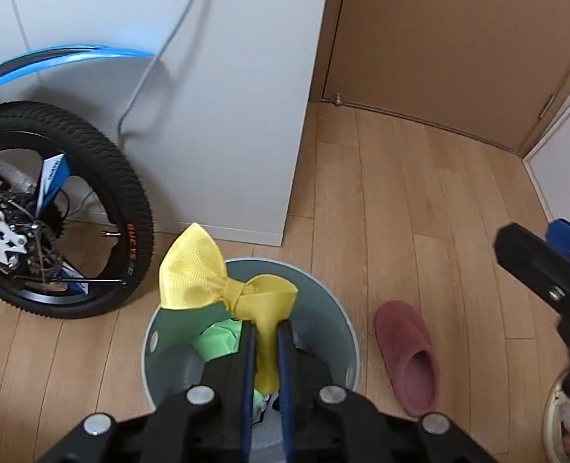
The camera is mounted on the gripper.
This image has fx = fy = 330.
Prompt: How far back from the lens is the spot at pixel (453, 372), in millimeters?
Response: 589 millimetres

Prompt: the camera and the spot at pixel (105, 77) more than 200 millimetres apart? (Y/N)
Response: Y

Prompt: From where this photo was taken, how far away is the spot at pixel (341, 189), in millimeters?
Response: 813 millimetres

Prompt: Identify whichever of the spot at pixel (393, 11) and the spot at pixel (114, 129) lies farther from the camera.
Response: The spot at pixel (393, 11)

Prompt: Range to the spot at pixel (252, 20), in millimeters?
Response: 311 millimetres

